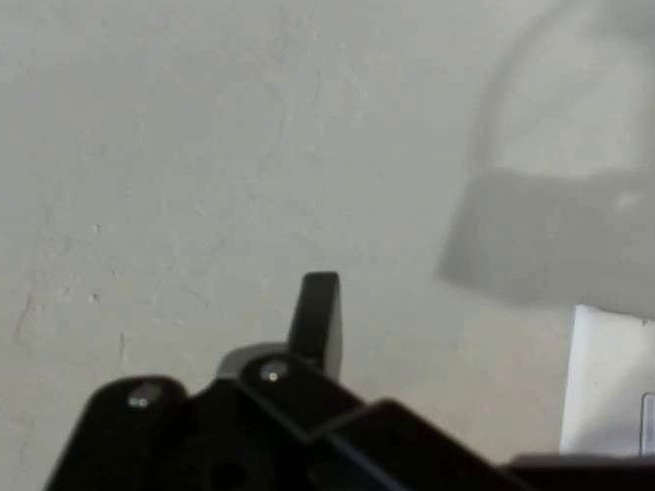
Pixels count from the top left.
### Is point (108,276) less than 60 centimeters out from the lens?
yes

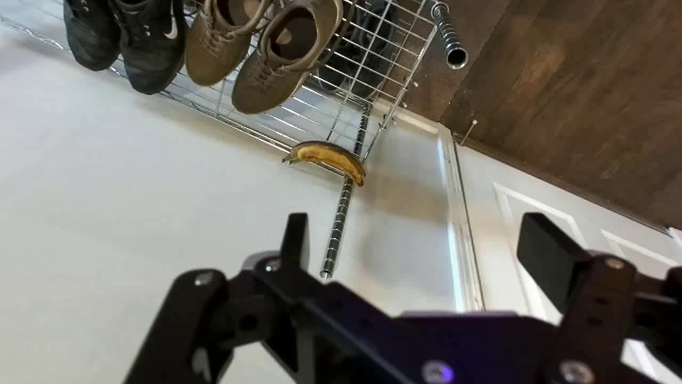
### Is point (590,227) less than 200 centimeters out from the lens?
yes

